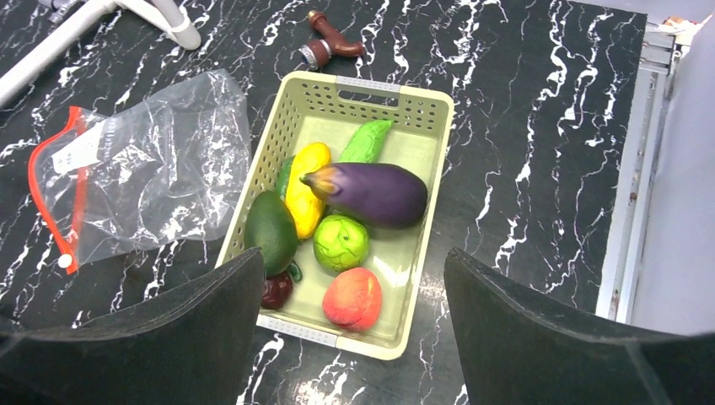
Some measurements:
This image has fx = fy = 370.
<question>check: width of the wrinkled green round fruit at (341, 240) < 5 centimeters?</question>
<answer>No.</answer>
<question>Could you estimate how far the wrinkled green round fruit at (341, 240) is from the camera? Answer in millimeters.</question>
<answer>Approx. 396 millimeters.</answer>
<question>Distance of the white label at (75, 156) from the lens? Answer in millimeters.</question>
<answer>Approx. 429 millimeters.</answer>
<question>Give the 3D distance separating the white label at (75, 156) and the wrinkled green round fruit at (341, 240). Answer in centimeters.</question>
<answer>Approx. 33.3 centimeters.</answer>
